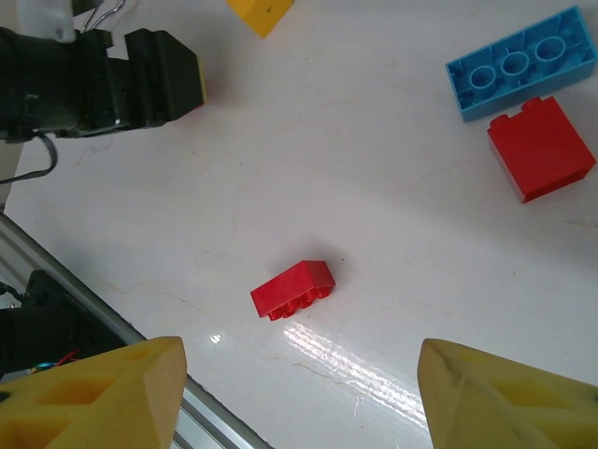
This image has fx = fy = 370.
Q1. With y growing downward, would a filter keeping objects whose y is smaller than the y of the smaller red brick at (292,289) keep the long blue brick at (520,64)?
A1. Yes.

Q2. Counting items across the picture from one side, which side, right or left, should you count from for the long blue brick at (520,64) to be counted after the smaller red brick at (292,289)?
A2. Left.

Q3. If things can only be pushed rightward in the camera's view, which of the smaller red brick at (292,289) or the long blue brick at (520,64) should be pushed to widen the gap between them?
A3. The long blue brick.

